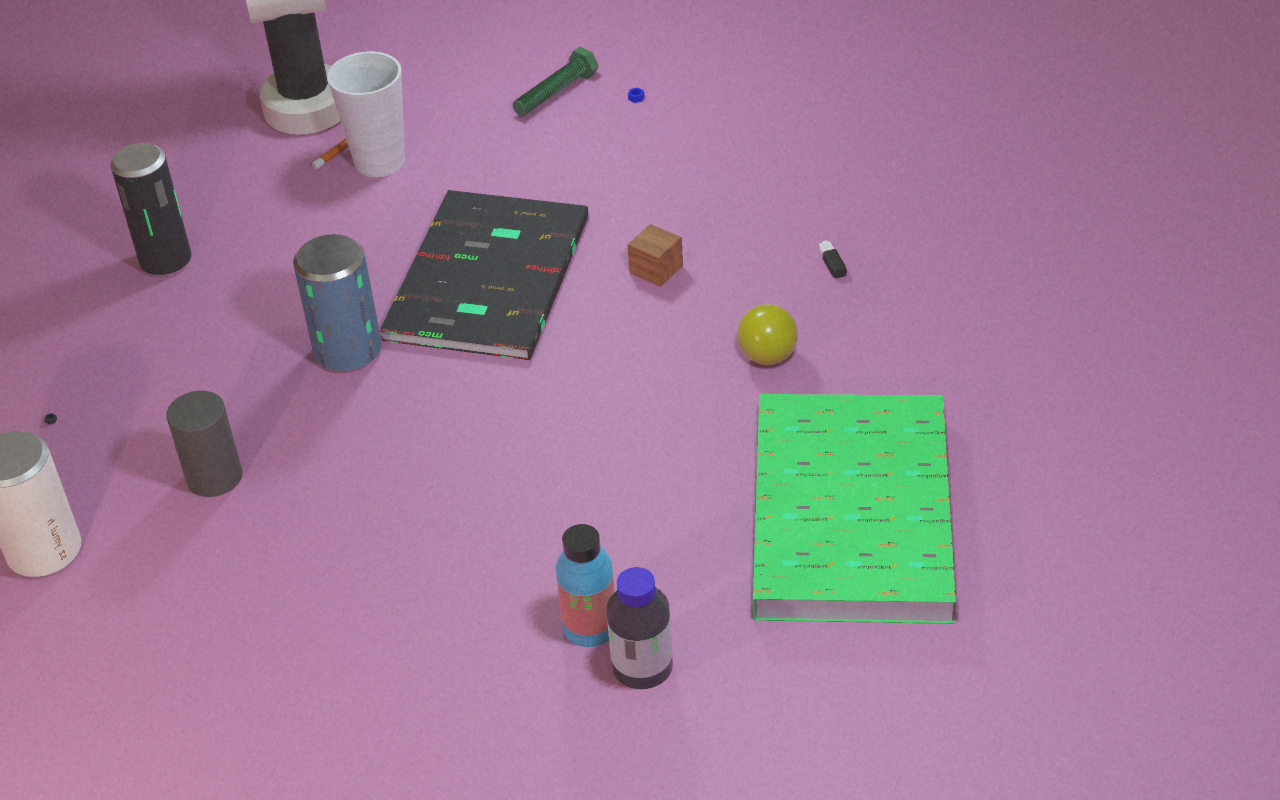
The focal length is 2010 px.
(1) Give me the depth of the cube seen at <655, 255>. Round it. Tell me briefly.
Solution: Depth: 2.0 m.
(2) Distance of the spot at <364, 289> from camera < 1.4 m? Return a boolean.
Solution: false
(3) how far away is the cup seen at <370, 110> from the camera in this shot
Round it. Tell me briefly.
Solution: Approximately 2.1 m.
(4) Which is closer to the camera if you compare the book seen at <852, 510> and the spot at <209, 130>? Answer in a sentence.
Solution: That would be the book seen at <852, 510>.
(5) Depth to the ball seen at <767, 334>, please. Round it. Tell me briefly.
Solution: Estimated at 1.9 m.
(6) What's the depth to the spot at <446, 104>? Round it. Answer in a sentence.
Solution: It's roughly 2.2 m from the lens.
